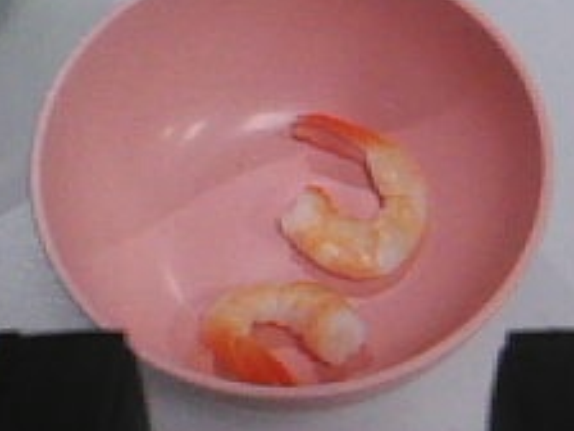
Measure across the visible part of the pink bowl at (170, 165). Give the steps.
Real size ≈ 13.2 cm
Edge pixels: (34, 175), (549, 175)
Size in the image = 549 - 34 = 515 px
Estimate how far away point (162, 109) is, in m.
0.36
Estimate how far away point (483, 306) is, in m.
0.29
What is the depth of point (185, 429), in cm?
34.5
